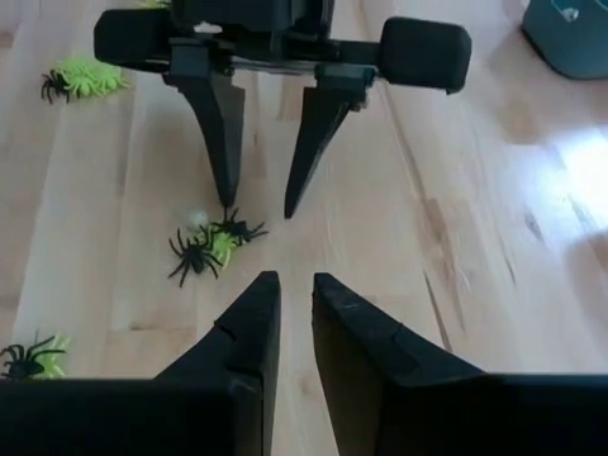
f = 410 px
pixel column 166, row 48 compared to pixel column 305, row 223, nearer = pixel column 166, row 48
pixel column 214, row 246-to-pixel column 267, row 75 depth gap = 7.8 centimetres
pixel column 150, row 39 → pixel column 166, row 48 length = 0.9 centimetres
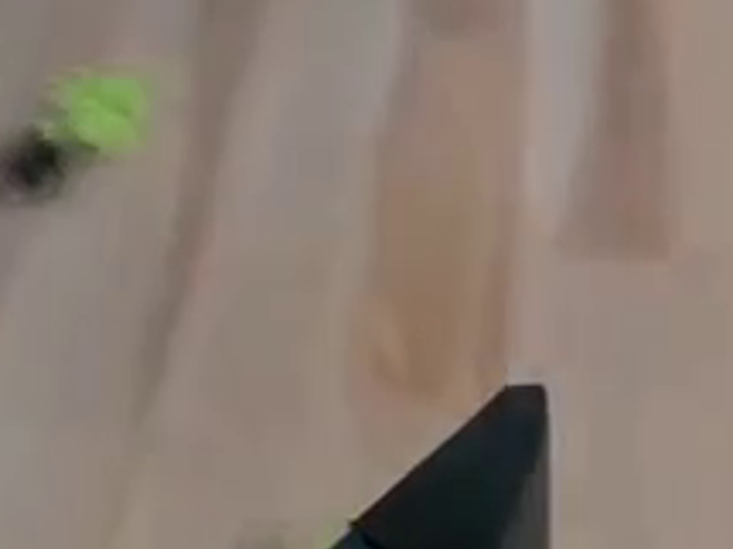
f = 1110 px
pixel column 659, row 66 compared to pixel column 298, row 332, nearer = pixel column 298, row 332
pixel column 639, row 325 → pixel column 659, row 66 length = 10.4 centimetres
